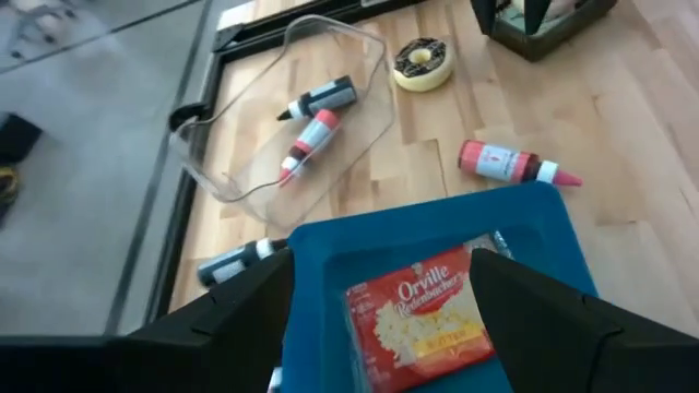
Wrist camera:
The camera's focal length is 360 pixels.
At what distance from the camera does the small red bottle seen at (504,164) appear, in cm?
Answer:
36.3
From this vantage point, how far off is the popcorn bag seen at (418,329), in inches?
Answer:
12.9
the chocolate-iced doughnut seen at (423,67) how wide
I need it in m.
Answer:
0.077
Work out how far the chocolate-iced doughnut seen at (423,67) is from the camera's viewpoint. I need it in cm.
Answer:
46.5
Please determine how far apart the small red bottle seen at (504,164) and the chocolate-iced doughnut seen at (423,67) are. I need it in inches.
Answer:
7.2
